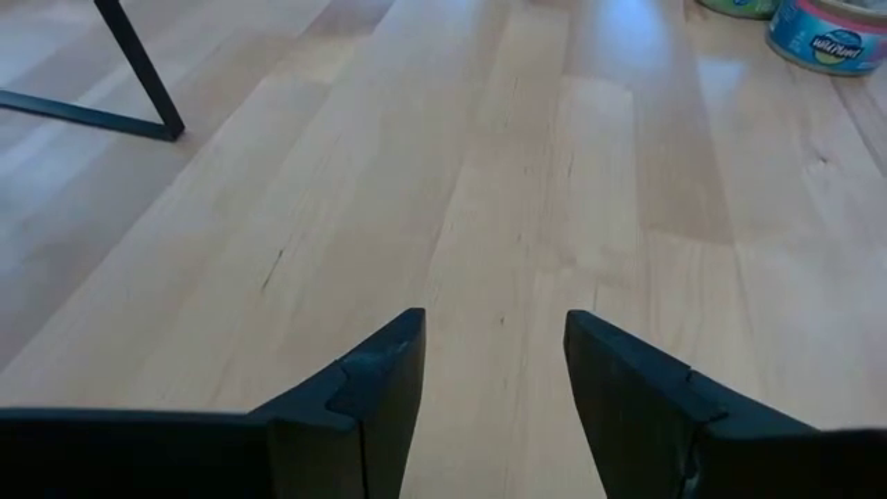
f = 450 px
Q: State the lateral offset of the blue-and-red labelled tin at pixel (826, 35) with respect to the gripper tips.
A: 24.2 centimeters right, approximately.
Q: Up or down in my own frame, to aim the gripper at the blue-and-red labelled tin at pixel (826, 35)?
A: Shift up.
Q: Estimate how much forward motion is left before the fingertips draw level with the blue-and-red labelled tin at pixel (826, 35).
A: About 23.4 centimeters.
